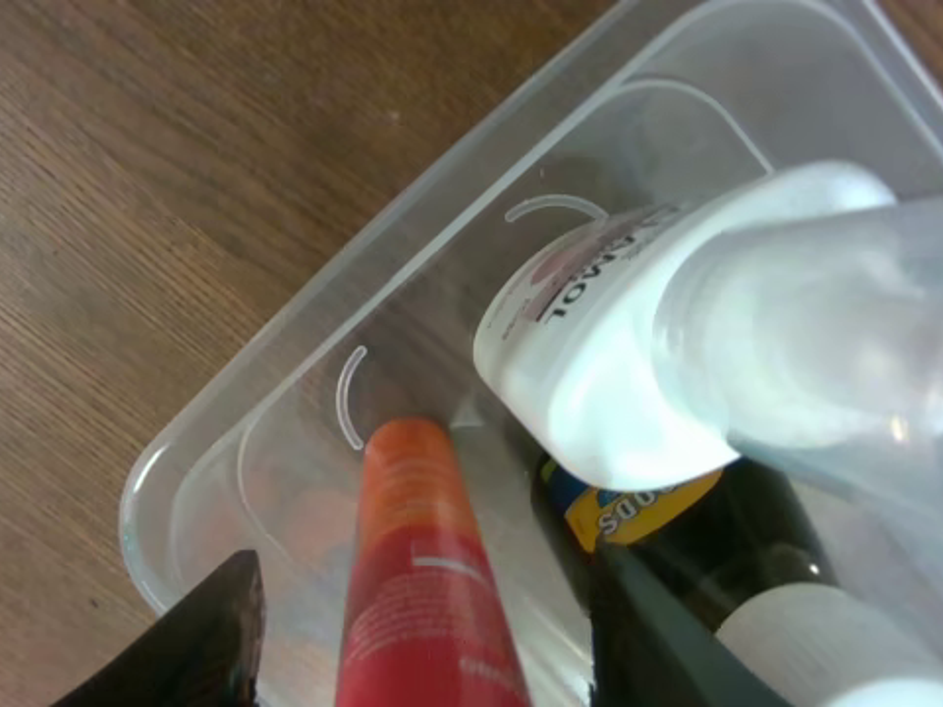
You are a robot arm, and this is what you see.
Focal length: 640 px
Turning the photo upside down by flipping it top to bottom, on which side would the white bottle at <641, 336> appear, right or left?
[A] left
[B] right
B
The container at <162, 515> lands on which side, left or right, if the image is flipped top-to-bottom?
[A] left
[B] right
A
